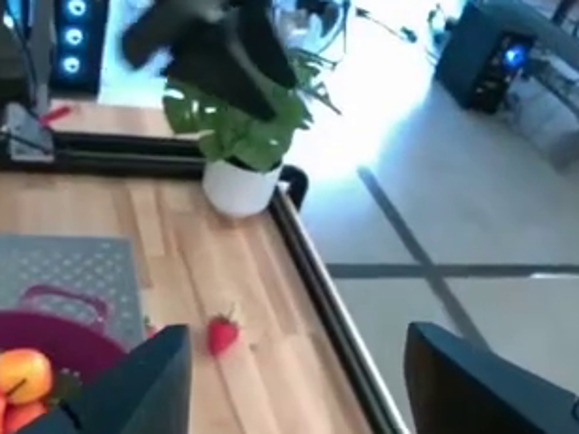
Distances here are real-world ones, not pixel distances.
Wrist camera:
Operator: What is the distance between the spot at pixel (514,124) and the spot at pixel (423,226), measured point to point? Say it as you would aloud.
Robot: Five feet.
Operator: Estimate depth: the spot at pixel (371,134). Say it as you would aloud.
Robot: Eleven feet.
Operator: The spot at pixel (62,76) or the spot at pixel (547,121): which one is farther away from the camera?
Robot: The spot at pixel (547,121).
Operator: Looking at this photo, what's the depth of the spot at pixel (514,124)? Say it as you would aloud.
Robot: Thirteen feet.
